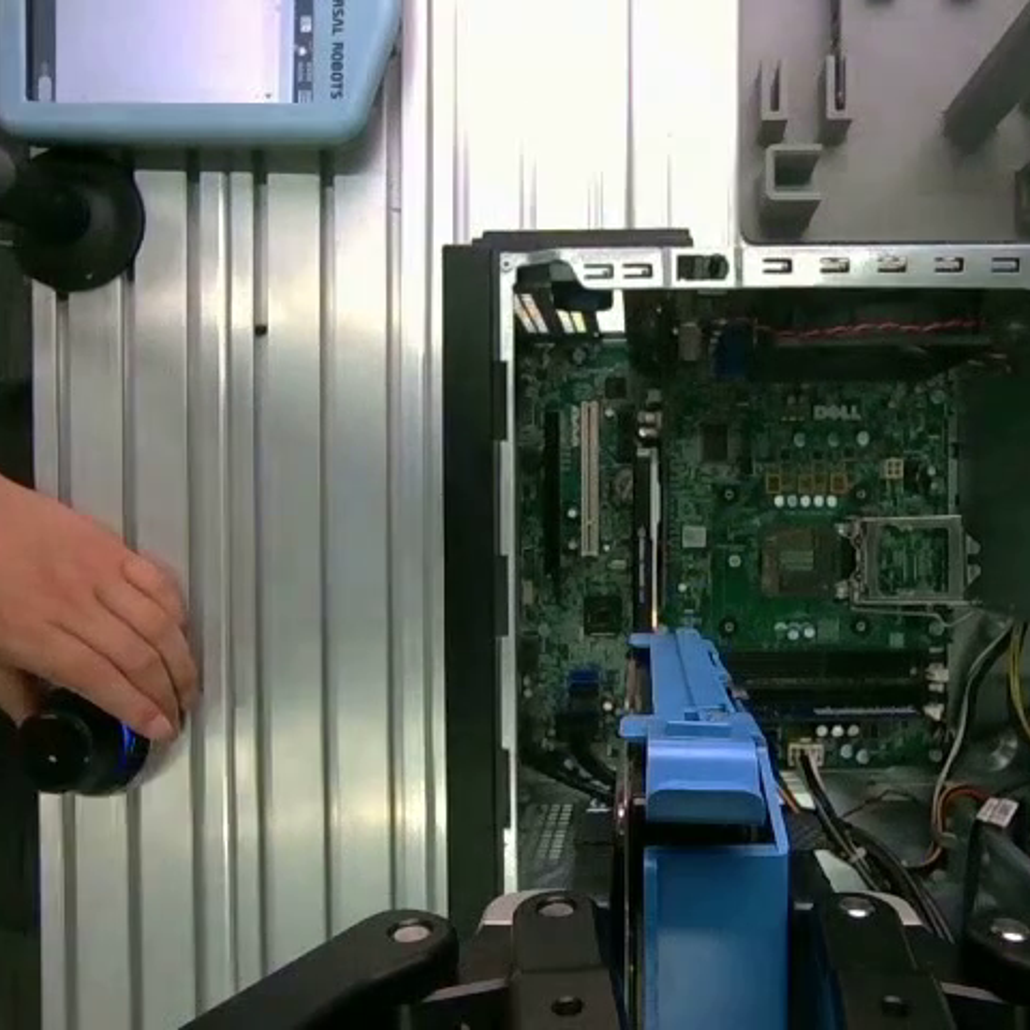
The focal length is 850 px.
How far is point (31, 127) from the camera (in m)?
0.47
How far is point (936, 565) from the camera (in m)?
0.48
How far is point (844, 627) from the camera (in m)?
0.49
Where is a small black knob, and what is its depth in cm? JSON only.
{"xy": [76, 749], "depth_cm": 45.7}
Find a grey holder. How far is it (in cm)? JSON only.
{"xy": [910, 119], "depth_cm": 49.0}
